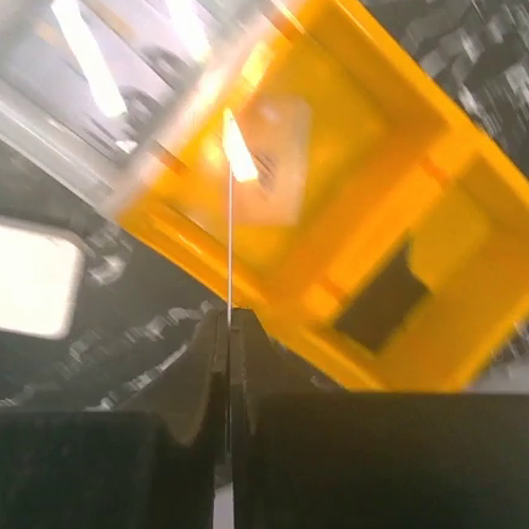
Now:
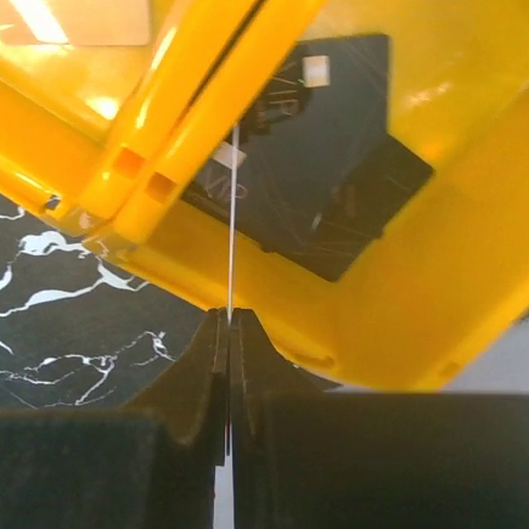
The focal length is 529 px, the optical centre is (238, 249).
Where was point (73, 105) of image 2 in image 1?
[249, 251]
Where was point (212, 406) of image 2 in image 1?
on the gripper
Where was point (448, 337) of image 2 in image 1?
[451, 371]
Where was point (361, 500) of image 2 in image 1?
on the gripper
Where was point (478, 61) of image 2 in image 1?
[449, 234]
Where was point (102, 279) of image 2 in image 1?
hidden
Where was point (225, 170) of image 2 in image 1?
hidden
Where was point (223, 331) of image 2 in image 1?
on the gripper
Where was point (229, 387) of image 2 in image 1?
on the gripper
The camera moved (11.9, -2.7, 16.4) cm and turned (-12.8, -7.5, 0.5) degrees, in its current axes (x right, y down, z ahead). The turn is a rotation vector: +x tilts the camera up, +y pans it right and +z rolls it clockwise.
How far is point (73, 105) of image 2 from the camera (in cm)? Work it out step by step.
Match in image 1: (249, 251)
Lens distortion: small
Without the rotation = (249, 251) rotated by (12.8, 7.5, -0.5) degrees = (320, 130)
Disparity in x = 320 - 73 = 247 px
Pixels from centre = 320 - 238 = 82 px
Depth = (focal length * move right - pixels from centre * move ahead) / disparity = (529 * 11.9 - 82 * 16.4) / 247 = (6295.1 - 1344.8) / 247 = 4950.3 / 247 = 20.0 cm
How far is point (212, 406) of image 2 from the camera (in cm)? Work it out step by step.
Match in image 1: it moves with the camera, so can't triangulate
Depth by eye ~ 7.9 cm
